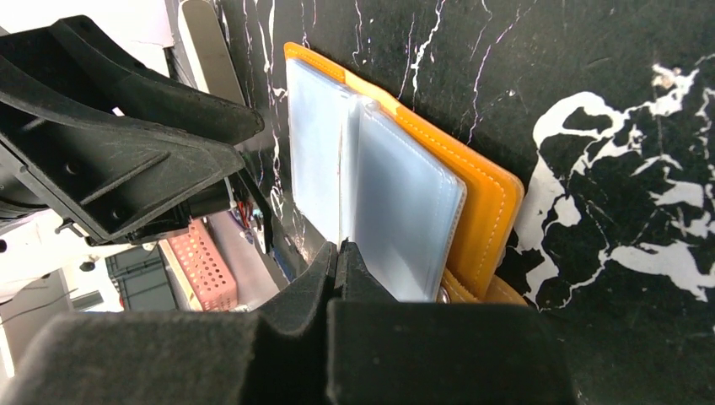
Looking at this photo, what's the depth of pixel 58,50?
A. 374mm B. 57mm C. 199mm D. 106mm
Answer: C. 199mm
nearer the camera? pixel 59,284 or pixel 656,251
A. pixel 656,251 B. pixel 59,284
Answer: A. pixel 656,251
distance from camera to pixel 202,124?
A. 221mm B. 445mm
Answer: A. 221mm
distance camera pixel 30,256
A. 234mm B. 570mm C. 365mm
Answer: C. 365mm
